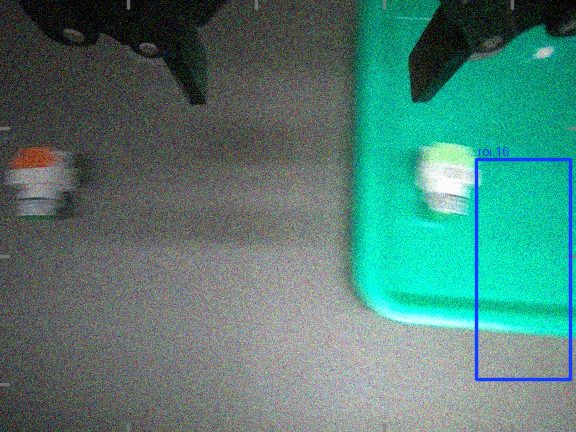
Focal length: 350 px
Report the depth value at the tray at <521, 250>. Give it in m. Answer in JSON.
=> {"result_m": 0.300}
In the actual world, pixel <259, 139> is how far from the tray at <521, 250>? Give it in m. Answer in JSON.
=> {"result_m": 0.255}
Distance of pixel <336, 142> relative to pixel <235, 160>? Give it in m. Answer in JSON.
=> {"result_m": 0.097}
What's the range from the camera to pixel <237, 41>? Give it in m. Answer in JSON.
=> {"result_m": 0.366}
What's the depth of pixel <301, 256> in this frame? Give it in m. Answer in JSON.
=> {"result_m": 0.306}
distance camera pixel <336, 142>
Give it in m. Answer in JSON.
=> {"result_m": 0.333}
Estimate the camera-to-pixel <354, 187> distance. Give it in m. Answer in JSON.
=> {"result_m": 0.321}
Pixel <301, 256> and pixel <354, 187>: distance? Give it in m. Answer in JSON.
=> {"result_m": 0.080}
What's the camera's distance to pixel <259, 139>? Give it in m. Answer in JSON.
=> {"result_m": 0.337}
